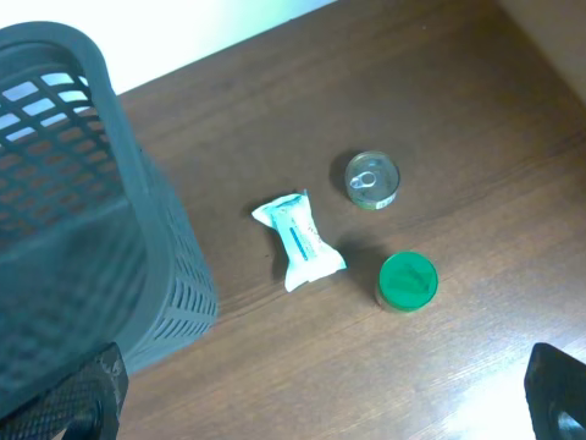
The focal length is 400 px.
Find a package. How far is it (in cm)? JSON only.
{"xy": [283, 214], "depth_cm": 52.4}
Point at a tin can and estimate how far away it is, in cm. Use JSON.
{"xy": [372, 171], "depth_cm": 54.4}
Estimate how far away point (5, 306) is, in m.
0.516
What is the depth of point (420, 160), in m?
0.581
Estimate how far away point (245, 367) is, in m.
0.503
